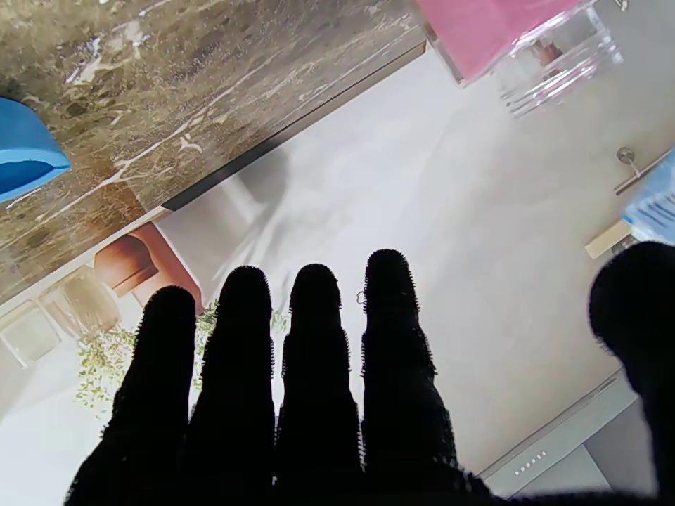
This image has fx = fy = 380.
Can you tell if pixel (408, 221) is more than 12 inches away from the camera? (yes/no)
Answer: Yes
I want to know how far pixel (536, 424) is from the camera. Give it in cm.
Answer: ~63.7 centimeters
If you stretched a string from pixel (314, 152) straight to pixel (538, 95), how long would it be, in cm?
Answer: ~47.3 centimeters
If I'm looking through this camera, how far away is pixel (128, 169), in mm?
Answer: ~312 millimeters
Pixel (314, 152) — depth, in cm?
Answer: ~61.3 centimeters
